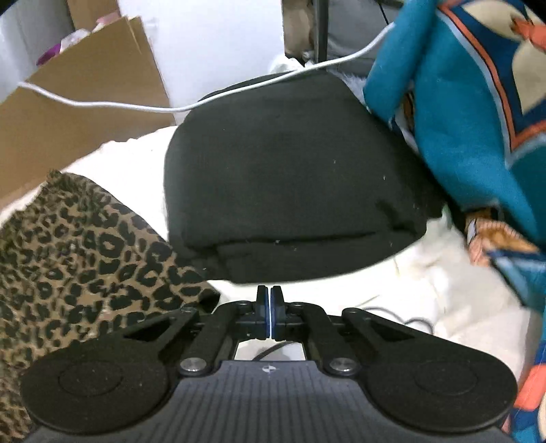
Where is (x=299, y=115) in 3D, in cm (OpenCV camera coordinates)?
(3.0, -13.9, 27.7)

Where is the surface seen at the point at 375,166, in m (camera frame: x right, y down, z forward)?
(0.099, -0.065, 0.229)

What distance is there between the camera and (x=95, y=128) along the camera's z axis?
34.3 cm

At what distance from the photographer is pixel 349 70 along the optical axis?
47.3cm

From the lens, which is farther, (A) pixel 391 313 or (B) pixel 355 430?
(A) pixel 391 313

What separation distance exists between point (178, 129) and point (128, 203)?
11.9 cm

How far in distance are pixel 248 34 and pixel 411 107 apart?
0.842 ft

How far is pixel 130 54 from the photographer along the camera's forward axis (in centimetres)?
25.9

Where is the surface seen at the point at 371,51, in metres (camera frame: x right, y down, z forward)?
(0.219, -0.405, 0.428)

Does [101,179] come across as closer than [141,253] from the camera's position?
No

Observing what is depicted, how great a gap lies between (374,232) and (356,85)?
0.396m

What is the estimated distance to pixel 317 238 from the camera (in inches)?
7.87

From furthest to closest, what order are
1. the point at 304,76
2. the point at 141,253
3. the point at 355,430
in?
the point at 304,76 → the point at 141,253 → the point at 355,430

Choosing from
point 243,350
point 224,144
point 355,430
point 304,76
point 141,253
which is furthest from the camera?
point 304,76

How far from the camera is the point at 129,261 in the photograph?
21.0cm

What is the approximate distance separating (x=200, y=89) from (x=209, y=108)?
0.082m

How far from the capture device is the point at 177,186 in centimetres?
24.3

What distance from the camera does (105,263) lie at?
0.697 feet

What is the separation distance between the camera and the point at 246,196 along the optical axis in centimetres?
22.0

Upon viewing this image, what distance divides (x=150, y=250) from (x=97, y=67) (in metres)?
0.317

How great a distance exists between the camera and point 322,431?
0.125 feet

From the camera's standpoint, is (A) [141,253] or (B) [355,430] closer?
(B) [355,430]

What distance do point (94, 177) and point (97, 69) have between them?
17.5cm
